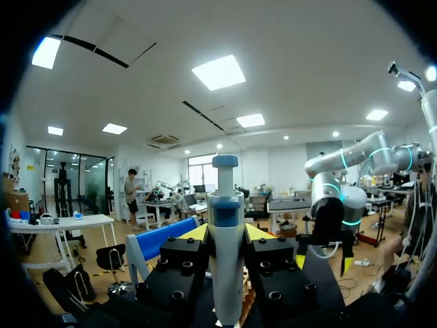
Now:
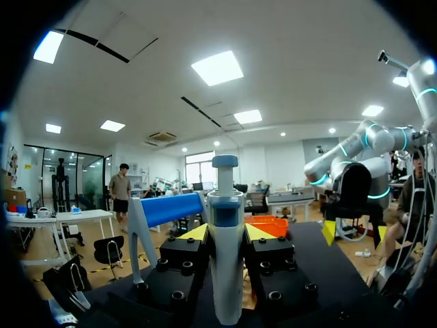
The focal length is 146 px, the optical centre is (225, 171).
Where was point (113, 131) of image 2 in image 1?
[115, 134]
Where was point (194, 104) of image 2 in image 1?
[196, 108]
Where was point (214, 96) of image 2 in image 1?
[216, 101]
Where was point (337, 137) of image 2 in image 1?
[341, 140]
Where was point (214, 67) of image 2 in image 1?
[216, 72]
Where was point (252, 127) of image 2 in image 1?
[255, 130]
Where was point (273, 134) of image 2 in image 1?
[276, 137]
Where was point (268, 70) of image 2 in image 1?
[271, 74]
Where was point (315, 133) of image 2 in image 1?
[319, 137]
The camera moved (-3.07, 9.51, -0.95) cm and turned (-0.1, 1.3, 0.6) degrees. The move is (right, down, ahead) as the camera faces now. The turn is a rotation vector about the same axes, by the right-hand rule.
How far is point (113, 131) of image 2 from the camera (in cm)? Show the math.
Match in image 1: (115, 134)
Lens distortion: too large to triangulate
Depth ≈ 307.1 cm
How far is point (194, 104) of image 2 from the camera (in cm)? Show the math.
Match in image 1: (196, 108)
Lens distortion: too large to triangulate
Depth ≈ 265.4 cm
